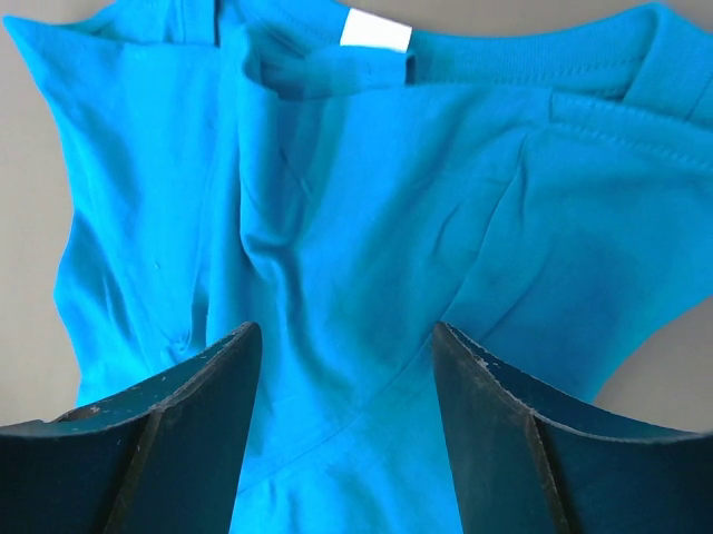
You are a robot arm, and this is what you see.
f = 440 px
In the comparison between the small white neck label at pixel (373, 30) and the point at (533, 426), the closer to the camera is the point at (533, 426).
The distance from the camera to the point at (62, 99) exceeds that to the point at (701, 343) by 7.2 cm.
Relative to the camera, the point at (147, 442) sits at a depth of 6.5 cm.
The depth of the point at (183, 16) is 18.2 cm.
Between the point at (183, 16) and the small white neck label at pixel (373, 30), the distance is 8.9 cm.
